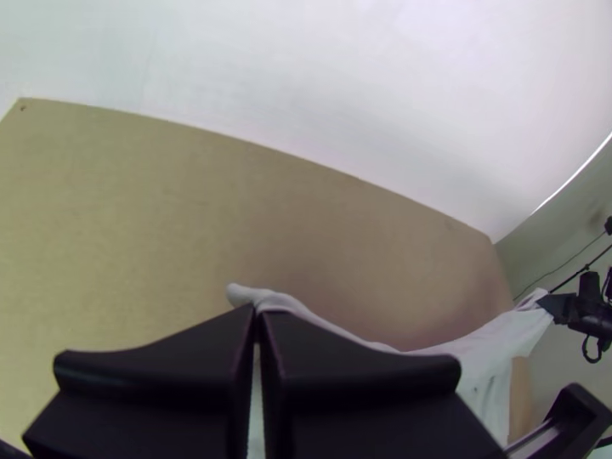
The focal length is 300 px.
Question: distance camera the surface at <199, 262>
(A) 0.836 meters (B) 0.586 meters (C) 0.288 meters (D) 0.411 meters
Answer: (C)

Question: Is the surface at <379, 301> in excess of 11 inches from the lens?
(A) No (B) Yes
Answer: (B)

